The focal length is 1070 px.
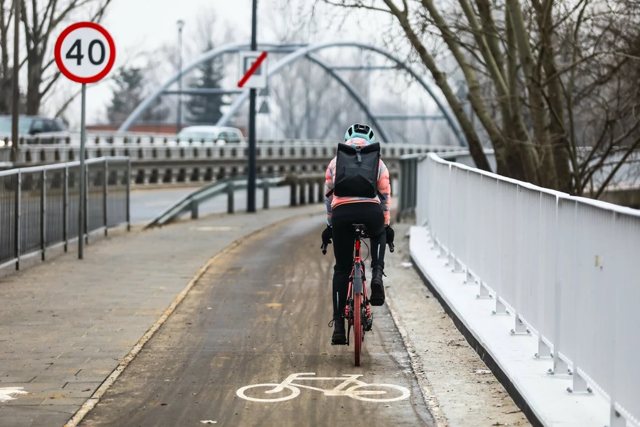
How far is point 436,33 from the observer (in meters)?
18.3

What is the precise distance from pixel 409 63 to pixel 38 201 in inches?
365

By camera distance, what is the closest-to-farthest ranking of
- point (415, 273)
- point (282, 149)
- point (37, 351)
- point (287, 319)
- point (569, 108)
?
1. point (37, 351)
2. point (287, 319)
3. point (415, 273)
4. point (569, 108)
5. point (282, 149)

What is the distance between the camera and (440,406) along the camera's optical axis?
650 cm

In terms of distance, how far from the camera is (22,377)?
7203 mm

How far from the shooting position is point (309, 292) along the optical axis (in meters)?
11.6

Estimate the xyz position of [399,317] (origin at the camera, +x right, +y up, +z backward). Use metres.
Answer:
(0.74, -0.97, -9.99)

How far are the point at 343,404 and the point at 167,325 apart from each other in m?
3.21

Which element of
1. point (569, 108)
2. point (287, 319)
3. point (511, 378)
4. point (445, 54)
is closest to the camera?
point (511, 378)

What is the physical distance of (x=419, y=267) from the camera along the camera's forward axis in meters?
13.0

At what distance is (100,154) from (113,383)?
36737 millimetres

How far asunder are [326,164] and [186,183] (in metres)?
18.0

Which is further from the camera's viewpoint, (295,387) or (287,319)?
(287,319)

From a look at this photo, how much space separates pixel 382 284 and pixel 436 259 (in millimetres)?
5302

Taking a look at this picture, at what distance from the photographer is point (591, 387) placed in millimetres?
5759

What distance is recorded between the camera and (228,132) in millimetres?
61747

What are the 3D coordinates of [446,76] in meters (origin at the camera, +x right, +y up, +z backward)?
(2.35, 2.55, -19.92)

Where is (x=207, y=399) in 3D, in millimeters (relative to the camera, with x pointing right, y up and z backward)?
(-698, -1156, -6664)

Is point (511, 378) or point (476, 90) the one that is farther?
point (476, 90)

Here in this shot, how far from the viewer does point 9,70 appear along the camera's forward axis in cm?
5306

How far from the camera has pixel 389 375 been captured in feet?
24.4

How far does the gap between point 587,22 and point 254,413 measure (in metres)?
14.9

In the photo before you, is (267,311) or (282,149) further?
(282,149)
